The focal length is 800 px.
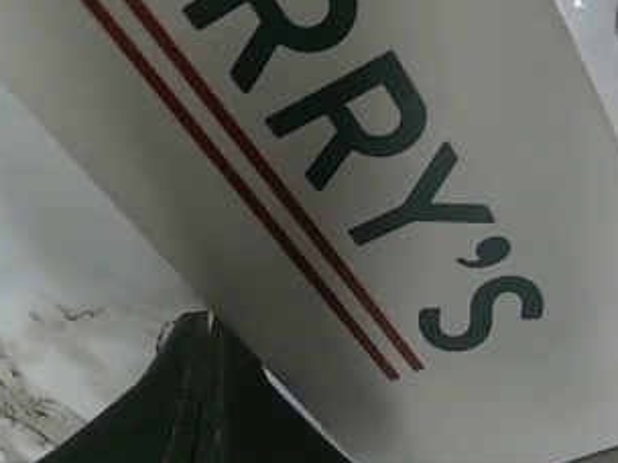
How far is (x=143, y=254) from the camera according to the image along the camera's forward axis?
0.148 meters

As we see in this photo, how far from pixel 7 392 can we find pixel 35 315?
0.086ft

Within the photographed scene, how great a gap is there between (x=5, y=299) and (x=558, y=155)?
109mm

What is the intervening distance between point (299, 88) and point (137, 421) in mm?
43

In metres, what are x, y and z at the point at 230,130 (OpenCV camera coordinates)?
(-0.009, -0.012, 0.092)

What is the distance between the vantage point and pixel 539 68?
0.089m

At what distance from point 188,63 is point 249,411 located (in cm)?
4.2

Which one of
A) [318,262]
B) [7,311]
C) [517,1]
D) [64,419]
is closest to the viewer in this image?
[517,1]

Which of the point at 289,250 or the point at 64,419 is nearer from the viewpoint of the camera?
the point at 289,250

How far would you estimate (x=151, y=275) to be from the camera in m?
0.151

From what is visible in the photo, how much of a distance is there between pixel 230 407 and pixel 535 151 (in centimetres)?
4.8

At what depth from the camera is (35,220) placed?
14.2cm

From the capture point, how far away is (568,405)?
0.123 meters

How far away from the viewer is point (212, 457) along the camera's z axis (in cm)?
8.2

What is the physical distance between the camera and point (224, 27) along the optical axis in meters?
0.084

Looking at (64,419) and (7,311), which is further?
(64,419)

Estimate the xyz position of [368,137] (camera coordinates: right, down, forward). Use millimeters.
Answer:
(7, -11, 93)

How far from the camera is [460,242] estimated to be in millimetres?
103

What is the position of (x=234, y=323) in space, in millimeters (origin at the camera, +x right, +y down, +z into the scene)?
(-11, 13, 112)

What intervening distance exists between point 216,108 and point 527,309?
0.051 meters

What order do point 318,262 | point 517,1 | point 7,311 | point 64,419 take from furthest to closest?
point 64,419, point 7,311, point 318,262, point 517,1

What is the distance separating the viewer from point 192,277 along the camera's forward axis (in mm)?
107

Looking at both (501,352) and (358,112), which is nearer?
(358,112)
